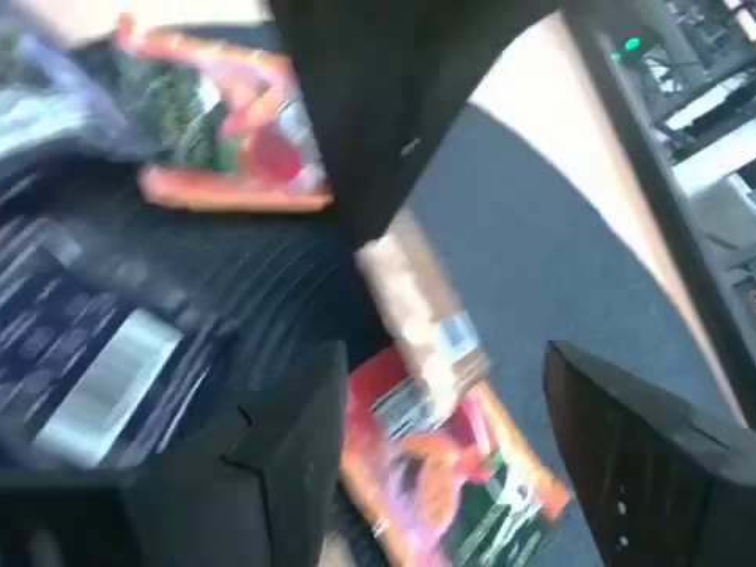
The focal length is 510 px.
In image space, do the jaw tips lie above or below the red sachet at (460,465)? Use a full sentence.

The jaw tips appear above the red sachet at (460,465) in the image.

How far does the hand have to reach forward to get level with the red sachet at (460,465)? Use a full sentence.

The forward distance from the fingertips along the approach axis to the red sachet at (460,465) is 29 mm.

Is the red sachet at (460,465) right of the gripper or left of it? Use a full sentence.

To line up with the red sachet at (460,465), the gripper must shift right.

